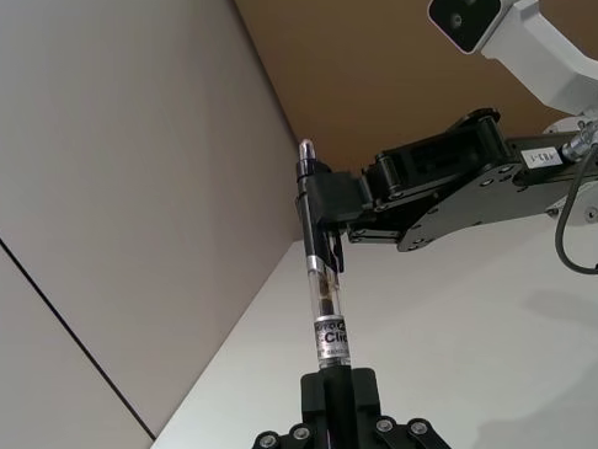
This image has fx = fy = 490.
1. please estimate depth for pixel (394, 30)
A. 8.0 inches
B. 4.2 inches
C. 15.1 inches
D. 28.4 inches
D
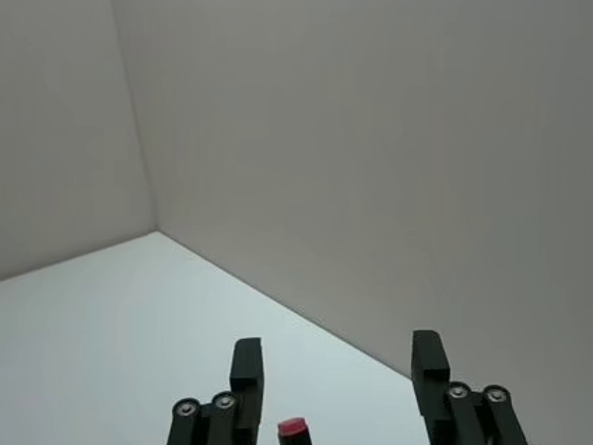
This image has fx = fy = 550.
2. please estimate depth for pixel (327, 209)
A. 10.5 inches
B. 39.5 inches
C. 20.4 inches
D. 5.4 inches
C
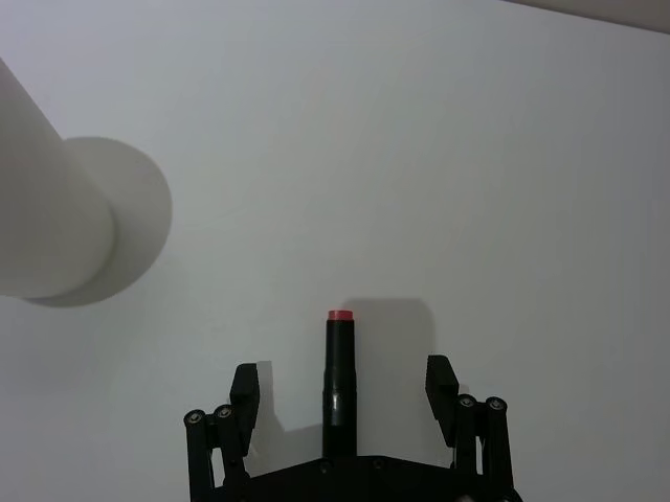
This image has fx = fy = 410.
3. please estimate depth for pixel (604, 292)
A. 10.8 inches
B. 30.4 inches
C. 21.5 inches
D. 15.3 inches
A
